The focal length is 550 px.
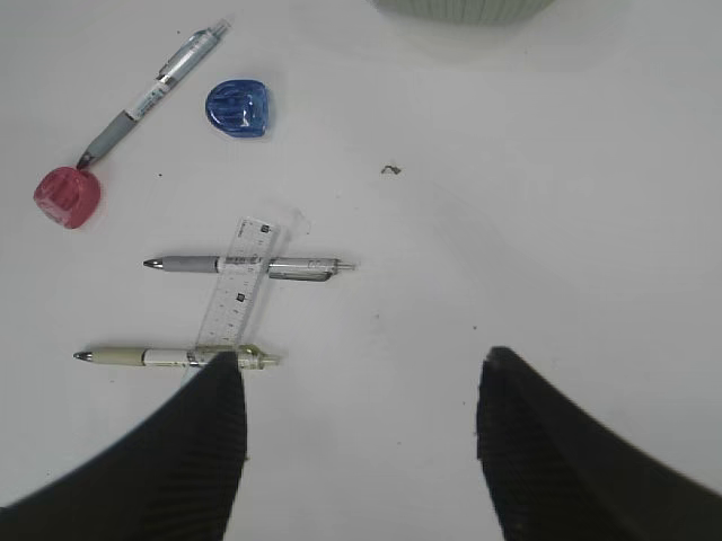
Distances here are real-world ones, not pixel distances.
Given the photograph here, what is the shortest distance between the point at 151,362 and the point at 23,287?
120 millimetres

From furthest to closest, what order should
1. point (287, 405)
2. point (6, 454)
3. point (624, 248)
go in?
1. point (6, 454)
2. point (287, 405)
3. point (624, 248)

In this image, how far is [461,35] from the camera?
0.37 metres

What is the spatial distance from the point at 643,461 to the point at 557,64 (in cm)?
33.7

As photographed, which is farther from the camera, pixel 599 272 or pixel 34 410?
pixel 34 410

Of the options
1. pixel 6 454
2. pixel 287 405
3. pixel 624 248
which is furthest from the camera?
pixel 6 454

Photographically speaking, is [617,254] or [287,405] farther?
[287,405]

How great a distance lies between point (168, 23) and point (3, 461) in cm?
34.9

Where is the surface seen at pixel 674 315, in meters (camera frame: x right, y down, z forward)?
(0.197, 0.042, 0.353)

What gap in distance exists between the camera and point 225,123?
0.38 m

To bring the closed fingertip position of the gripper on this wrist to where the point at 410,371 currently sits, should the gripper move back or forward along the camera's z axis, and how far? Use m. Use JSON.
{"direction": "forward", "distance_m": 0.255}

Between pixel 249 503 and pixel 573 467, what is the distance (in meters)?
0.36

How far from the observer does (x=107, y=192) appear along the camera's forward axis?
40.9cm

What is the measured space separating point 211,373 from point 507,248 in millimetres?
291

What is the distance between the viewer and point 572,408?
0.302 ft

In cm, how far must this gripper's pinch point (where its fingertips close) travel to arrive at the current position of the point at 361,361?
26.5

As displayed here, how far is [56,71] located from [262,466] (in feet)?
1.07

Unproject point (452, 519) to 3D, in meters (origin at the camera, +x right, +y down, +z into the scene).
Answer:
(0.060, 0.179, 0.370)

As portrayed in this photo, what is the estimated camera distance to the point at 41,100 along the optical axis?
418 millimetres

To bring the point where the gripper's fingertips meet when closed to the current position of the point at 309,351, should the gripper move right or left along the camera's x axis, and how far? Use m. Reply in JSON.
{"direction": "left", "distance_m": 0.036}

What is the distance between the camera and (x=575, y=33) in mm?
364

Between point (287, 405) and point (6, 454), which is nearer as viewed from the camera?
point (287, 405)

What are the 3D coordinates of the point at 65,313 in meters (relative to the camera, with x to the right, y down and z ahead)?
(-0.219, 0.048, 0.412)

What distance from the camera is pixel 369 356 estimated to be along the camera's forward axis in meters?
0.38

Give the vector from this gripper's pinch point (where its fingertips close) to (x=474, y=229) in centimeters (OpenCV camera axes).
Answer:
(7.6, -3.9, 25.0)

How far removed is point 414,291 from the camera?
37.6 centimetres

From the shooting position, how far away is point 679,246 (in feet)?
1.16
